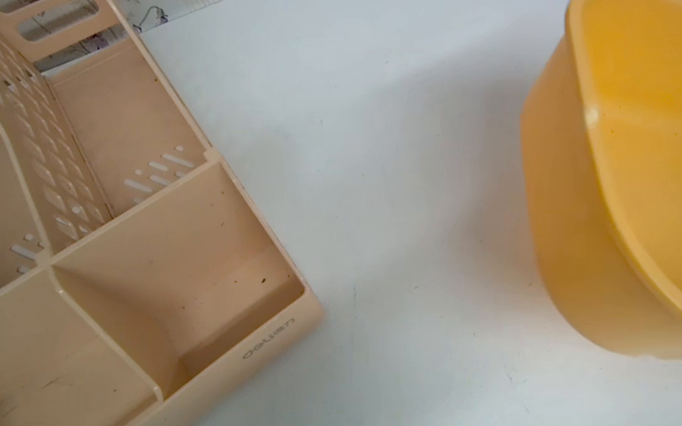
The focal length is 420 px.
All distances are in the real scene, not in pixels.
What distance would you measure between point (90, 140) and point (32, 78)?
0.211 ft

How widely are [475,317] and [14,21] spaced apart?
393 mm

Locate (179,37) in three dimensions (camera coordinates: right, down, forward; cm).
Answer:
(-14.0, -14.8, 41.8)

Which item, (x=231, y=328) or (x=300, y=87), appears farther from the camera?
(x=300, y=87)

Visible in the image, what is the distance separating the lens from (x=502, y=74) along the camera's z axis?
1.111ft

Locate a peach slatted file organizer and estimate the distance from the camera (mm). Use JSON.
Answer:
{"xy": [19, 256], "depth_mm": 329}

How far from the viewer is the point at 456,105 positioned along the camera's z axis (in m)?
0.332

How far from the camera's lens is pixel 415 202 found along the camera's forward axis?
296mm

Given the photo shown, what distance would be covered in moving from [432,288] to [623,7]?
0.605ft

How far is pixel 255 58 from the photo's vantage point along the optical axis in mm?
393

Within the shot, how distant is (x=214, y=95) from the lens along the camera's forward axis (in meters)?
0.379

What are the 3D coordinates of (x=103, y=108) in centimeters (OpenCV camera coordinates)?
(-18.4, -7.8, 38.2)

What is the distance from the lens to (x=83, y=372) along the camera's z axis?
0.248 metres

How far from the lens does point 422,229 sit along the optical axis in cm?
28.5

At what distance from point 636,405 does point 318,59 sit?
339 mm

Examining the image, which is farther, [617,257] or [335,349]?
[335,349]

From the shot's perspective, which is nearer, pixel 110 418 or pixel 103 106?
pixel 110 418

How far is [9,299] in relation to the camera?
20.5cm
